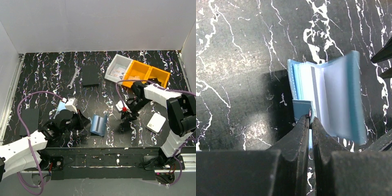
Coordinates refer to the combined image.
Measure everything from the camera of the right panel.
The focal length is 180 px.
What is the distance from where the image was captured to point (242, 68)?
20.0 centimetres

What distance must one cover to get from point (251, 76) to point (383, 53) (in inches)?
7.57

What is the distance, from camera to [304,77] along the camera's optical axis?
0.206 metres

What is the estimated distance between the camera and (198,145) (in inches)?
6.93

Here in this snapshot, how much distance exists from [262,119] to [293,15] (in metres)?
0.141

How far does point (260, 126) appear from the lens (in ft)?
0.679

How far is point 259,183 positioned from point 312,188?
0.238m

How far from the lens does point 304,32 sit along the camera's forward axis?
0.799 feet

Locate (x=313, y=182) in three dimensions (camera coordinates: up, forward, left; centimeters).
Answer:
(-11.7, 24.1, -2.7)

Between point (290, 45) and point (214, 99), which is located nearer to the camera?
point (214, 99)

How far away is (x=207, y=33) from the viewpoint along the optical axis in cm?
18.4

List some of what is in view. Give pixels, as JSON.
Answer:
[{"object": "credit card", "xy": [301, 108]}]

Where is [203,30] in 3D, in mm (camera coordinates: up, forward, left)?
(66, 183, 88)

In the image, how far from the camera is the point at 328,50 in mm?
266

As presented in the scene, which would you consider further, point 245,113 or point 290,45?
point 290,45

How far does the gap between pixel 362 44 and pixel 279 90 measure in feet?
0.617

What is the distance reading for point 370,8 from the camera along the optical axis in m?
0.324

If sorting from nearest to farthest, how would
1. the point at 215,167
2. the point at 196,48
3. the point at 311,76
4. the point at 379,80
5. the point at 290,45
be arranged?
the point at 215,167, the point at 196,48, the point at 311,76, the point at 290,45, the point at 379,80
